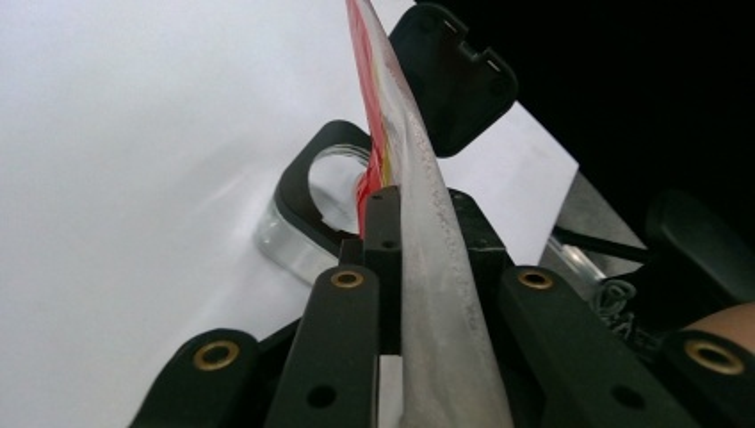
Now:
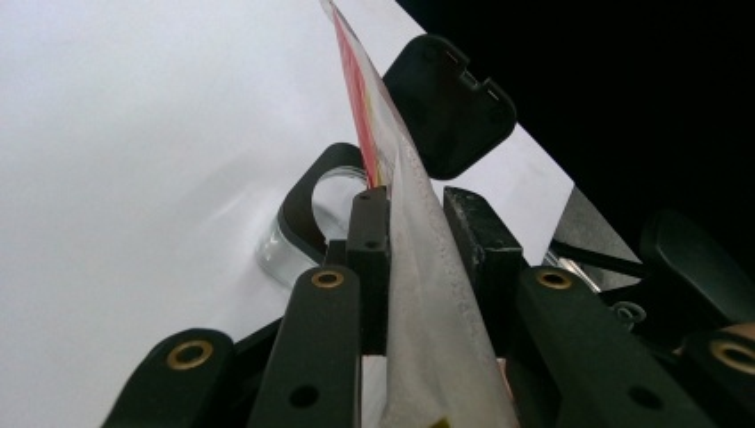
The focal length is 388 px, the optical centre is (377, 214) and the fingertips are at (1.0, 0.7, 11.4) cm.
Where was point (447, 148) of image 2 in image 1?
[447, 124]
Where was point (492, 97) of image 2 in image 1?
[492, 68]
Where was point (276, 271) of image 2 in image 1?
[275, 254]
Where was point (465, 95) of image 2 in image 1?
[465, 66]
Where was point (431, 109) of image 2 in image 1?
[430, 83]
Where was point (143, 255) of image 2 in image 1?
[138, 239]
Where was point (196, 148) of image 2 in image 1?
[192, 130]
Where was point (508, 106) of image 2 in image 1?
[509, 77]
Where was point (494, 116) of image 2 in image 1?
[494, 88]
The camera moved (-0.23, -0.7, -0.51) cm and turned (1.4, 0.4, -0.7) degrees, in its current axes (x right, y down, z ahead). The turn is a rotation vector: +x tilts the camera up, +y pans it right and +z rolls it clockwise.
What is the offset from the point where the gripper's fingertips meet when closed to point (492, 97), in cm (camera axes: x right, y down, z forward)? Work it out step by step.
Same point in image 1: (492, 68)
Lens distortion: small
With the camera's turn undone = (492, 68) rotated by (-1.4, -0.4, 0.7) degrees = (490, 80)
Disparity in y = 80 - 97 = -17 px
Pixels from centre = 80 - 214 = -134 px
Depth = (focal length × move down - pixels from centre × move ahead) / disparity = (388 × (-0.7) - (-134) × (-0.51)) / (-17) = (-271.6 - 68.34) / (-17) = -339.94 / (-17) = 20.0 cm
Right of the camera = (x - centre x) × depth / focal length = (492 - 377) × 20.0 / 388 = 5.9 cm
Down from the camera = (y - centre y) × depth / focal length = (97 - 214) × 20.0 / 388 = -6.0 cm
From the fingertips = (right, down, depth) - fingertips = (5.9, -6.0, 20.0) - (1.0, 0.7, 11.4) = (4.9, -6.7, 8.6) cm
If I closed now, would that point be between the fingertips? no
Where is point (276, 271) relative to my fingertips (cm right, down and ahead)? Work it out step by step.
Same point in image 1: (275, 254)
Lens distortion: small
With the camera's turn undone = (275, 254) rotated by (-1.4, -0.4, 0.7) degrees = (271, 262)
Disparity in y = 262 - 271 = -9 px, too small to triangulate
Depth ≈ 26.1 cm
Right of the camera = (x - centre x) × depth / focal length = (276 - 377) × 26.1 / 388 = -6.8 cm
Down from the camera = (y - centre y) × depth / focal length = (271 - 214) × 26.1 / 388 = 3.8 cm
From the fingertips = (right, down, depth) - fingertips = (-6.8, 3.8, 26.1) - (1.0, 0.7, 11.4) = (-7.8, 3.1, 14.7) cm
If I closed now, would that point be between the fingertips? no
